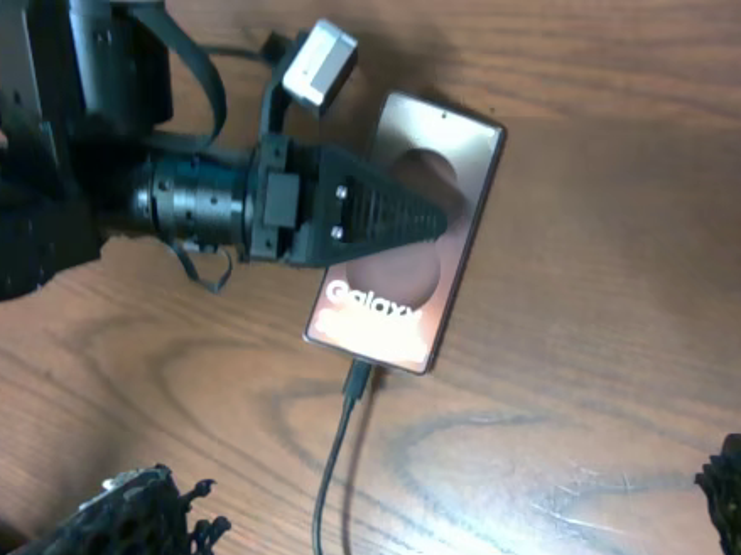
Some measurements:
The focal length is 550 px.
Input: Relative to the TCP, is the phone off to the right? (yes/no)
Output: no
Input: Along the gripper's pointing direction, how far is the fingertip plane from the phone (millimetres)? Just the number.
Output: 231
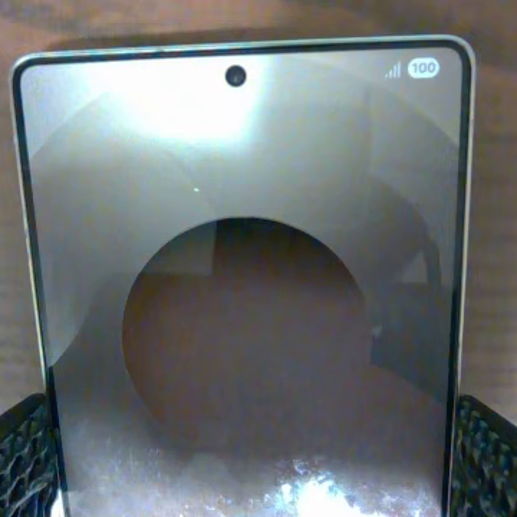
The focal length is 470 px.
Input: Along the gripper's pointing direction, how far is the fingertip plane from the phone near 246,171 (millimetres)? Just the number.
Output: 10
